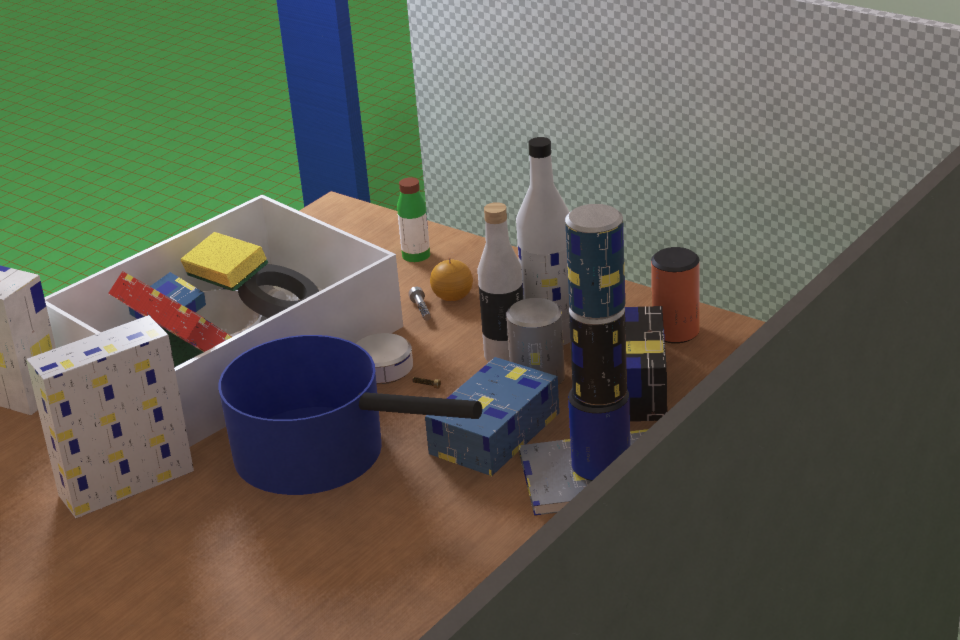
Say the depth of the can at (677, 292). No need to be exact. Reply in plain English.
Maybe 2.4 m.

What distance is the box at (111, 415) from the camera at? No need to be exact. Reply in plain English.
Around 2.2 m.

Quick one: depth of the surface at (706, 298)? No need to be exact. Reply in plain English.
Looks like 2.9 m.

